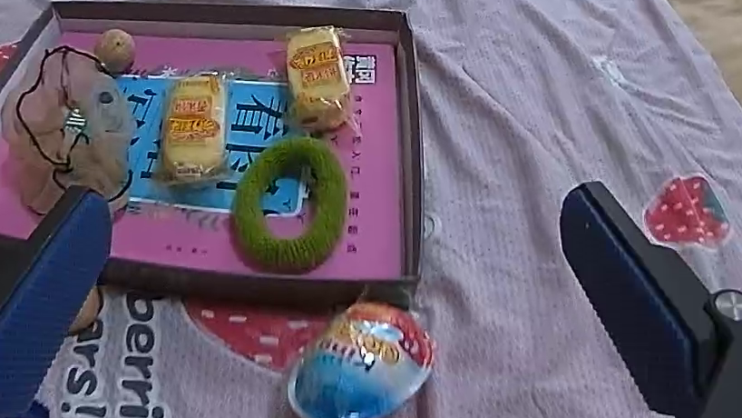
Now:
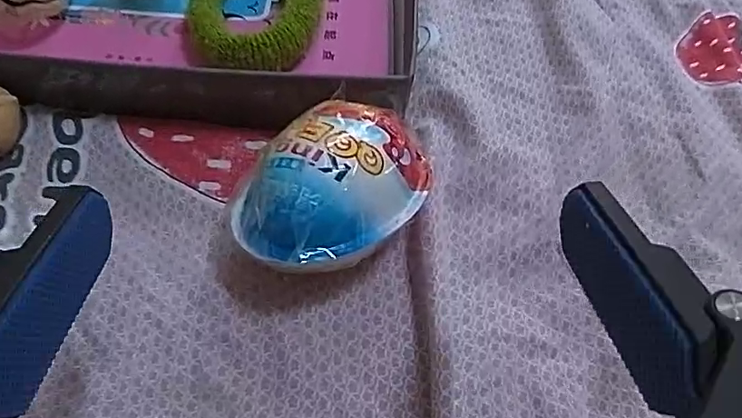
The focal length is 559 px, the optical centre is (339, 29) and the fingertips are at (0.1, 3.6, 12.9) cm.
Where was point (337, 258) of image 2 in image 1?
out of view
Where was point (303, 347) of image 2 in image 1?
out of view
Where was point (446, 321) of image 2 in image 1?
out of view
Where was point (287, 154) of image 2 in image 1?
[328, 351]
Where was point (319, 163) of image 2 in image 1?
[353, 358]
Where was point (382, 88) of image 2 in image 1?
[397, 285]
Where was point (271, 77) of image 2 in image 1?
[308, 279]
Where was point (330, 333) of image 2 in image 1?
out of view
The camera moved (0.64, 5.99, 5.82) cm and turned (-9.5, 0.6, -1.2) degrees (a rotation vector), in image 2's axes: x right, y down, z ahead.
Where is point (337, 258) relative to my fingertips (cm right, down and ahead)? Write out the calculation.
In image 1: out of view, so can't triangulate
Estimated depth ≈ 15.2 cm
Right of the camera ≈ -0.1 cm
Down from the camera ≈ 6.6 cm
From the fingertips = (right, down, depth) - fingertips = (-0.1, 6.6, 15.2) - (0.1, 3.6, 12.9) = (-0.2, 3.0, 2.3) cm
Between the fingers? no
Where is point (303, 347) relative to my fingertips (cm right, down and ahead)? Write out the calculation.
In image 1: out of view, so can't triangulate
Estimated depth ≈ 15.6 cm
Right of the camera ≈ -1.2 cm
Down from the camera ≈ 10.0 cm
From the fingertips = (right, down, depth) - fingertips = (-1.2, 10.0, 15.6) - (0.1, 3.6, 12.9) = (-1.3, 6.4, 2.7) cm
Between the fingers? no
